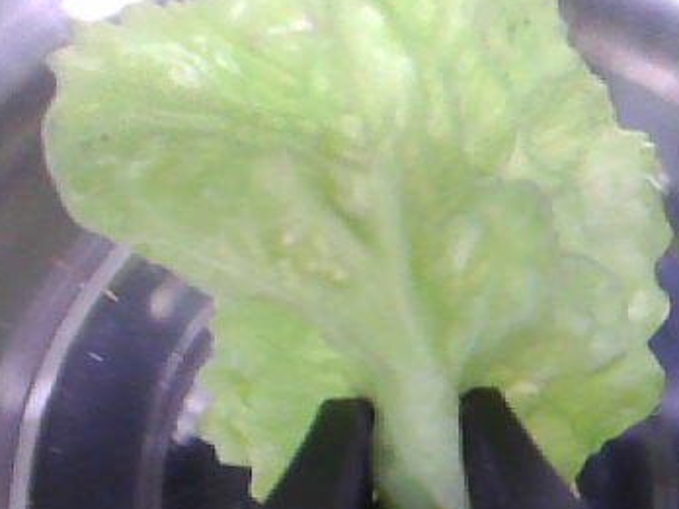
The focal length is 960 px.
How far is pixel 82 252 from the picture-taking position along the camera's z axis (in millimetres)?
233

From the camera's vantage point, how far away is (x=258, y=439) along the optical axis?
13.2cm

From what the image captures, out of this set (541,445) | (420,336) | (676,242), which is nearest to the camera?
(420,336)

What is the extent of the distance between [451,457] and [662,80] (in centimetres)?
11.7

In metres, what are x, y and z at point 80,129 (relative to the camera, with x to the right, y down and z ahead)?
(-0.036, -0.017, 0.137)

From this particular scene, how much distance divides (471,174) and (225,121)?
36 mm

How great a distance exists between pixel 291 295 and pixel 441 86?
37 millimetres

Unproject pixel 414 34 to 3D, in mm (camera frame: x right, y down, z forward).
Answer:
(11, -31, 135)

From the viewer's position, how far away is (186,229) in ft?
0.42

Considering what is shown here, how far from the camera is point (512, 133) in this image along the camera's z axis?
137mm

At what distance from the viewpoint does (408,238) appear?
118 mm

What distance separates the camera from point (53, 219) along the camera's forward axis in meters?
0.22

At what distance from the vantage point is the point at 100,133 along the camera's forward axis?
13.6 cm

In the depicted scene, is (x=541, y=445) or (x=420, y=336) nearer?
(x=420, y=336)

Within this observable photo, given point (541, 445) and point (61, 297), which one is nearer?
point (541, 445)

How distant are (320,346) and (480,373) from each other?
2.1 cm

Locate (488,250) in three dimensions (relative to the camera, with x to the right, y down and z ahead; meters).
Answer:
(0.018, 0.000, 0.118)

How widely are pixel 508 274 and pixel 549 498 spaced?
1.35 inches

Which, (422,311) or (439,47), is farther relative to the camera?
(439,47)

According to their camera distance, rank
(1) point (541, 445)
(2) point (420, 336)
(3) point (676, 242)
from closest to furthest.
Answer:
(2) point (420, 336) → (1) point (541, 445) → (3) point (676, 242)

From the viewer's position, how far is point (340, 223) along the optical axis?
120 mm

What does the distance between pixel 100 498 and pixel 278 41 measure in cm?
14.3

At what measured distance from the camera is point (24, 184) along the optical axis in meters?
0.21
